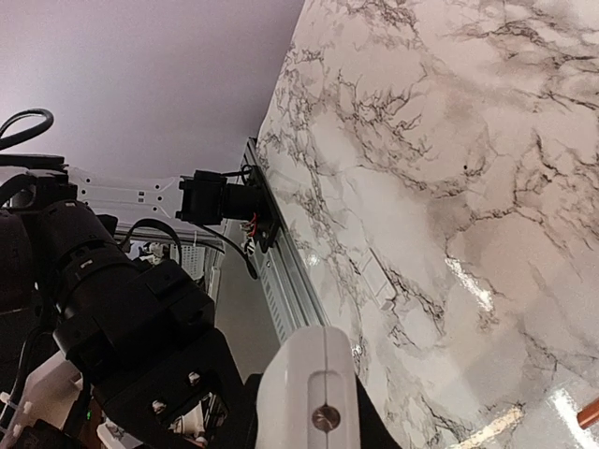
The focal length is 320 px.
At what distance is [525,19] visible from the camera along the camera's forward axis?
0.141 metres

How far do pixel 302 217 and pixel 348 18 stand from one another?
0.888 ft

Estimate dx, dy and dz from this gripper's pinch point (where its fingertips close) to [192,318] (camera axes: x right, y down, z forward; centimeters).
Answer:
(-4.4, -1.1, 3.3)

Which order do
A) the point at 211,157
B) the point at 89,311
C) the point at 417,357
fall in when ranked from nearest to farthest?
the point at 89,311 < the point at 417,357 < the point at 211,157

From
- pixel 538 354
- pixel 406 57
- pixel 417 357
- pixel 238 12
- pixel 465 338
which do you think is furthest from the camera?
pixel 238 12

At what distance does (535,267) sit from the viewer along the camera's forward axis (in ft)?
0.461

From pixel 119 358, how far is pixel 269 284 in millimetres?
391

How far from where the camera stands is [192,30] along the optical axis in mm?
529

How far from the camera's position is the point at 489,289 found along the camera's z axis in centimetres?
16.7

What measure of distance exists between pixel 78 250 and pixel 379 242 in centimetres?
22.8

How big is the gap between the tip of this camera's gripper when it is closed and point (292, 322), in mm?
320

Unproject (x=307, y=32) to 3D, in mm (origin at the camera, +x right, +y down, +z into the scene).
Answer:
(26, -318, 477)

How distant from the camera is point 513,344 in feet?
0.475

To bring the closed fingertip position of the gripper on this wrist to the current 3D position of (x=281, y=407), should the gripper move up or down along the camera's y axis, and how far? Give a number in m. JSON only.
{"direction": "up", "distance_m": 0.017}

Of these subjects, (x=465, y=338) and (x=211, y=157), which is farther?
(x=211, y=157)

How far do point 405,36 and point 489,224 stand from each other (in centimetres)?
19.4

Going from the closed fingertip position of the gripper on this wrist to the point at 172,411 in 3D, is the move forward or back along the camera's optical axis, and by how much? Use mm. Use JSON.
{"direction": "forward", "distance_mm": 30}

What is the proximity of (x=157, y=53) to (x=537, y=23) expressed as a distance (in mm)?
619

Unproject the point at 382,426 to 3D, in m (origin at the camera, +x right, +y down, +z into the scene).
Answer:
(0.021, 0.048, 0.063)

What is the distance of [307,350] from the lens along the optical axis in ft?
0.204

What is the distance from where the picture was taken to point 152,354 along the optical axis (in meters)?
0.125

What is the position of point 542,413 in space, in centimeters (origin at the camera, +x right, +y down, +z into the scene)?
(13.5, 10.4, 11.5)

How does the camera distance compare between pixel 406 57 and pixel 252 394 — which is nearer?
pixel 252 394

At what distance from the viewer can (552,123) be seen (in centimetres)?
13.3

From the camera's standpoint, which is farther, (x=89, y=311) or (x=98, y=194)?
(x=98, y=194)

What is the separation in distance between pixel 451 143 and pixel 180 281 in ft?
0.642

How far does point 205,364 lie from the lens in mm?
133
